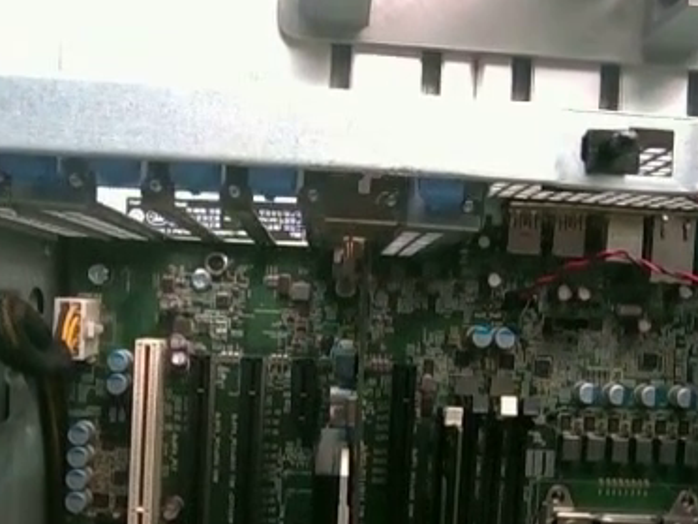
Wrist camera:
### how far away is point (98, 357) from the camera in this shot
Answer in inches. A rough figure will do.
~12 inches

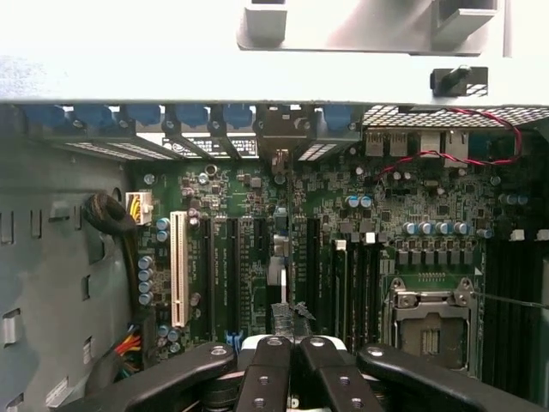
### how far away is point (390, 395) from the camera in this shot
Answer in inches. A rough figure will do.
~4 inches

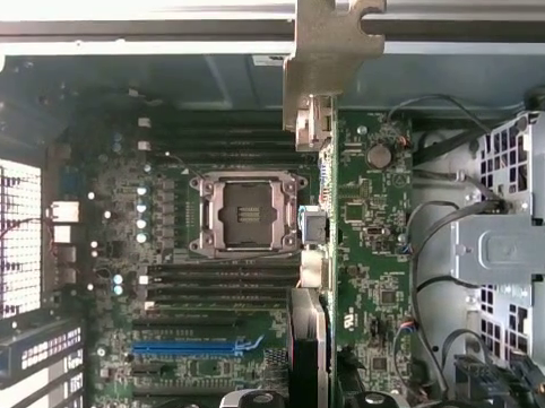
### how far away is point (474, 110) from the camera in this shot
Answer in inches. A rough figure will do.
~15 inches

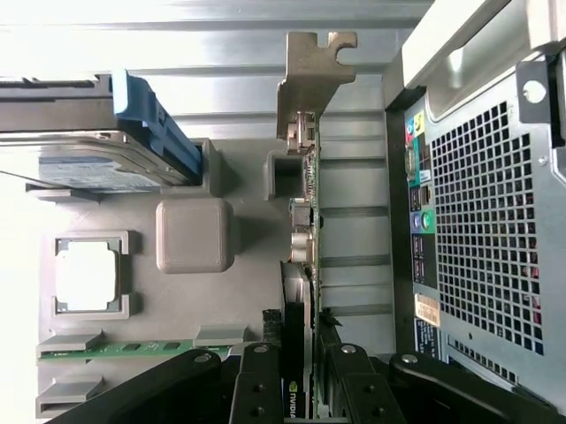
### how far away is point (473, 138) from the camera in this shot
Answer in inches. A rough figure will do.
~7 inches

